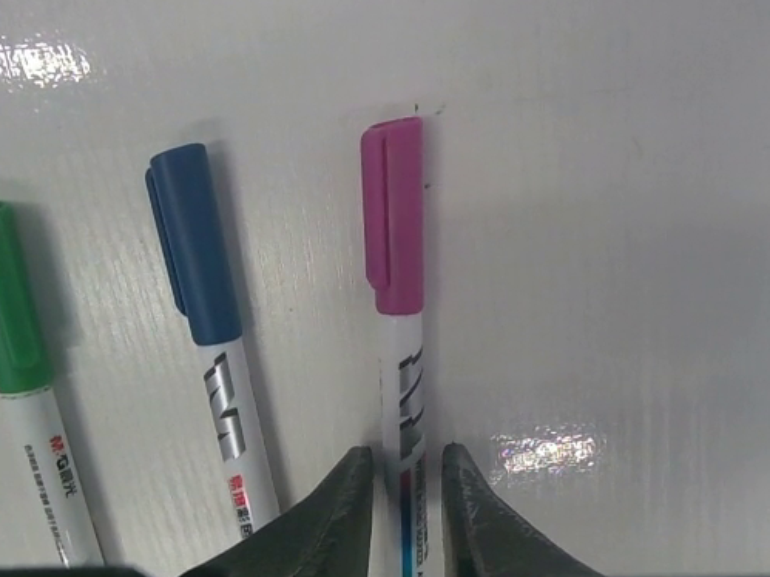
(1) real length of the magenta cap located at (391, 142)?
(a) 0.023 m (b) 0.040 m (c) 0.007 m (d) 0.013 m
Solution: b
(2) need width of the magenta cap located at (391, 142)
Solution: 0.012 m
